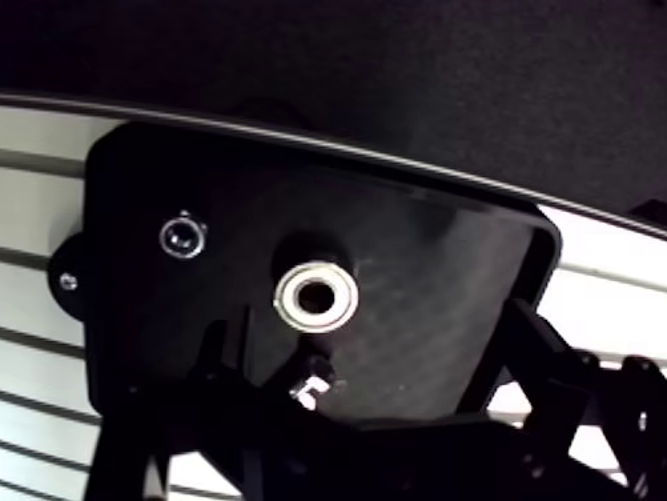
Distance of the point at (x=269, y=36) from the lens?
Depth: 105.5 cm.
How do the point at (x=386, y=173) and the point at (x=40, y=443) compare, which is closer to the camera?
The point at (x=386, y=173) is nearer.
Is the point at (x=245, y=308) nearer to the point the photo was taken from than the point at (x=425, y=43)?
yes
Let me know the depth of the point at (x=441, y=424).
Estimated at 10.7 cm.
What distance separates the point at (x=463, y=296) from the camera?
Maybe 22.9 cm.
